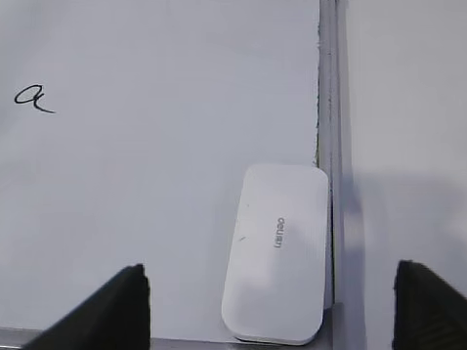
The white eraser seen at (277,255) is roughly 0.061 meters across.
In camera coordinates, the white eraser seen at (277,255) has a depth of 0.304 meters.
